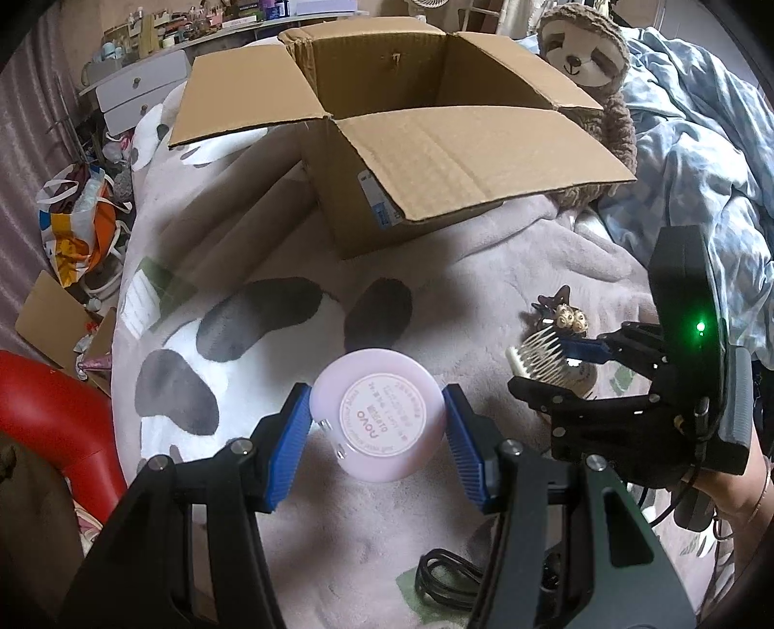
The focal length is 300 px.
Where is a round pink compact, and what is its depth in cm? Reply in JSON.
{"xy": [377, 414], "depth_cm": 10.8}
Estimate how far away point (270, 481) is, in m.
0.065
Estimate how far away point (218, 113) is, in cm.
11.4
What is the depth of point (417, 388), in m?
0.113
